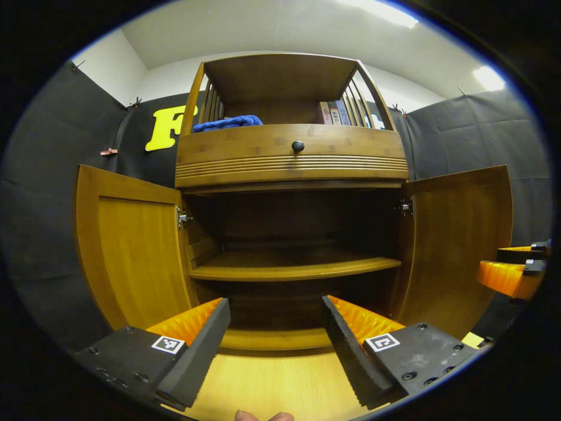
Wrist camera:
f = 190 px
1. Camera distance of the small round black knob at (298, 145)? Use inches. Answer in a sentence.
The range from the camera to the small round black knob at (298, 145) is 14.6 inches.
2. Estimate the camera's range to the big brown wooden shoe cabinet at (290, 169). Use inches. Answer in a sentence.
The picture puts the big brown wooden shoe cabinet at (290, 169) at a depth of 15.2 inches.
3. I want to know how far the blue cloth at (226, 123) is from the camera. Use inches. Answer in a sentence.
From the viewpoint of this photo, the blue cloth at (226, 123) is 17.1 inches away.
4. Report the depth value at pixel (407, 264). Use inches. Tell me briefly.
Pixel (407, 264) has a depth from the camera of 14.0 inches.
5. depth from camera for pixel (176, 186)
Use inches. Answer in a sentence.
From where the picture was taken, pixel (176, 186) is about 14.8 inches away.
